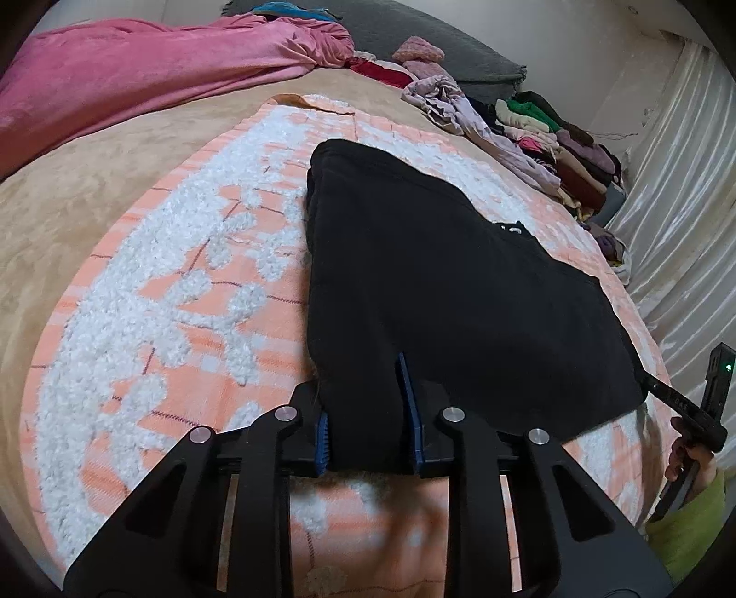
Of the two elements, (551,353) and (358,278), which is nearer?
(358,278)

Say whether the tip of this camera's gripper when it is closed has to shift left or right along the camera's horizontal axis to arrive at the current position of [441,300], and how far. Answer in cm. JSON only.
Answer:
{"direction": "right", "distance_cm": 4.1}

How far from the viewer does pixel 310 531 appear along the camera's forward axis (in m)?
0.083

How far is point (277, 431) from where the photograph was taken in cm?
6.8

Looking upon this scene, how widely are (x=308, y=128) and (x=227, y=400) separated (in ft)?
1.147

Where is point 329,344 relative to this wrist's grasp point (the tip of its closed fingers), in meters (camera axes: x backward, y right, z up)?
(0.024, -0.015, 0.015)

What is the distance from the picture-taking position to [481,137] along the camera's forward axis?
764 mm

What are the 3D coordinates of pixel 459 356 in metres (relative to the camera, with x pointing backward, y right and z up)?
(-0.138, 0.047, -0.032)

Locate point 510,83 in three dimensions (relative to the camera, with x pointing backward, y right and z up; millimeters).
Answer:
(-1452, 1042, 1538)

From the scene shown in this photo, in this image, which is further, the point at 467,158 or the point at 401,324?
the point at 467,158

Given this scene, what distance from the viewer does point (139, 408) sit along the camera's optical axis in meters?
0.082

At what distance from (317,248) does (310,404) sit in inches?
3.14

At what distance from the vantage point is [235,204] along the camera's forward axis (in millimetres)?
181

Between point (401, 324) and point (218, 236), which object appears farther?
point (218, 236)

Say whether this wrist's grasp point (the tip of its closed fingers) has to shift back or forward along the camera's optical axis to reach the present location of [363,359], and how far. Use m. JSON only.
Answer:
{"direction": "back", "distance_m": 0.020}

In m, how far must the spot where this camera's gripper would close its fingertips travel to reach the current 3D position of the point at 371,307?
0.029

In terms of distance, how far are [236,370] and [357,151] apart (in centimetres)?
17.8

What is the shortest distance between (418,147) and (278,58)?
46.2 cm

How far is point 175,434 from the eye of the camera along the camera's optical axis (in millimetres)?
84

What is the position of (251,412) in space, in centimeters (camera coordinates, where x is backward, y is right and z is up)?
(-10.5, -4.9, -5.0)

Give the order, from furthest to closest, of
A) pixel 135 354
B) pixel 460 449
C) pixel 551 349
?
pixel 551 349, pixel 135 354, pixel 460 449

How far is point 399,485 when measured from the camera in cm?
10.8

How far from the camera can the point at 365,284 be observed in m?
0.140

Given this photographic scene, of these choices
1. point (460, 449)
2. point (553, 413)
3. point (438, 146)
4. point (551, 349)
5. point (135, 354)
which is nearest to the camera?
point (460, 449)

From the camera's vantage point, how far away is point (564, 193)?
144.6 centimetres

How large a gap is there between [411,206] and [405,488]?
17.2cm

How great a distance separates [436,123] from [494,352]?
83.7 centimetres
